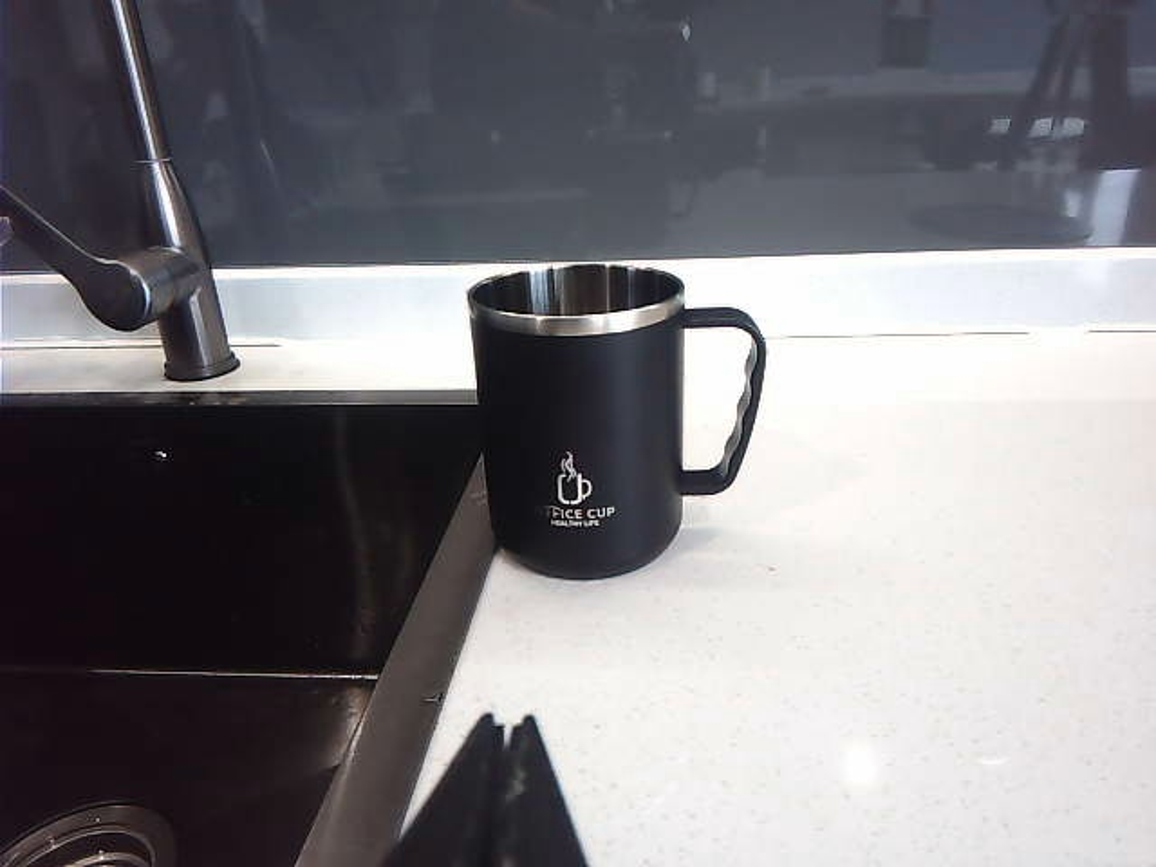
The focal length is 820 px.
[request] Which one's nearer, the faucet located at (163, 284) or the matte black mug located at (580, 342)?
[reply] Should be the matte black mug.
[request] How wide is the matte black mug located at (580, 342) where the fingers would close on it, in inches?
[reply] Around 4.3 in, I'd say.
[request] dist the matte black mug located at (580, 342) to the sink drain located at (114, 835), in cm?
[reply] The distance is about 41.2 cm.
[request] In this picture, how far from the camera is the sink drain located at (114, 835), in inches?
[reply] It's 18.3 in away.
